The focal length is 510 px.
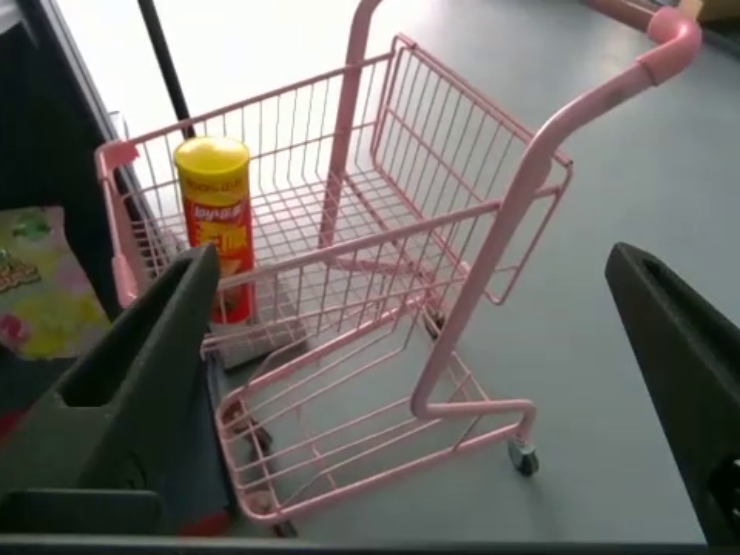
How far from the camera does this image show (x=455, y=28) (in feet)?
9.10

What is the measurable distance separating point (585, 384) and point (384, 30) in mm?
2243

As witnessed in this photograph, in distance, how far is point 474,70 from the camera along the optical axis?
97.02 inches

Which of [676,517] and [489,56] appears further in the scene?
[489,56]

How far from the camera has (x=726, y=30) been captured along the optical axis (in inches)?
97.73

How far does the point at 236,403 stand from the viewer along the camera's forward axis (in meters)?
1.10

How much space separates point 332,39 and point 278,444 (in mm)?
2205

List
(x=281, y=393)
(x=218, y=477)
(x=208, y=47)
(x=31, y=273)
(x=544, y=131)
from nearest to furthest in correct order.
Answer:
(x=544, y=131) < (x=31, y=273) < (x=218, y=477) < (x=281, y=393) < (x=208, y=47)

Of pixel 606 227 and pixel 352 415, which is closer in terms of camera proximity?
pixel 352 415

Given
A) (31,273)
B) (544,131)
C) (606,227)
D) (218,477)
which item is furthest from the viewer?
(606,227)

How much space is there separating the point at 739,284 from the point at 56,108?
5.541 feet

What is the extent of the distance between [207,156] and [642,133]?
1990 millimetres

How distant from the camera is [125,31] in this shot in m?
2.56

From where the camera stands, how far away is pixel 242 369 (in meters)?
1.22

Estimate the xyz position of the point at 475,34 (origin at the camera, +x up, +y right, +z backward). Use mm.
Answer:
(1301, 564, -2728)

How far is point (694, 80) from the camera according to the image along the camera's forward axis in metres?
2.29

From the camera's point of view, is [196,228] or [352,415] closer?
[196,228]

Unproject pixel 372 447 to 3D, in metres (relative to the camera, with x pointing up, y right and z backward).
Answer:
(-0.360, 0.005, -1.089)

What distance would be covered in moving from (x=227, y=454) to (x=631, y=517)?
80.1 cm

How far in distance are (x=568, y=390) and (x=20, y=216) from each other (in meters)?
1.12

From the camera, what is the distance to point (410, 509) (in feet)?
3.37

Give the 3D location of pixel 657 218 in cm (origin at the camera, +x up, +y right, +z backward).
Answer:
(19.4, 93.3, -165.9)

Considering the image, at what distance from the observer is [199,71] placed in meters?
2.40
